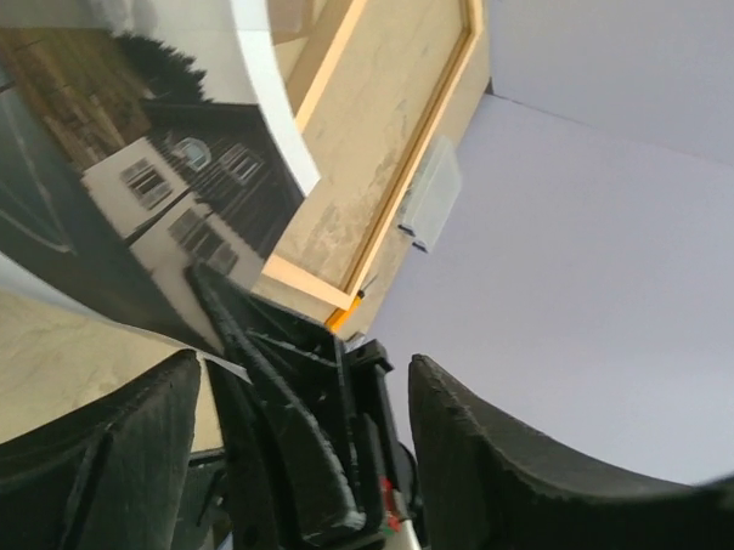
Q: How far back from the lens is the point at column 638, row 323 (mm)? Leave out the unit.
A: 889
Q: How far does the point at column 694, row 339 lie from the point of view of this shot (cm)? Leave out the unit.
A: 86.7
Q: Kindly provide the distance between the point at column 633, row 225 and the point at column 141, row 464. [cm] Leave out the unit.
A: 98.1
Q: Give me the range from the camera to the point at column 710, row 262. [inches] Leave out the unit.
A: 35.0
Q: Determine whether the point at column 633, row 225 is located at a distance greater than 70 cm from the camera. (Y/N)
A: Y
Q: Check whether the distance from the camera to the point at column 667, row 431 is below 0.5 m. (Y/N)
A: N
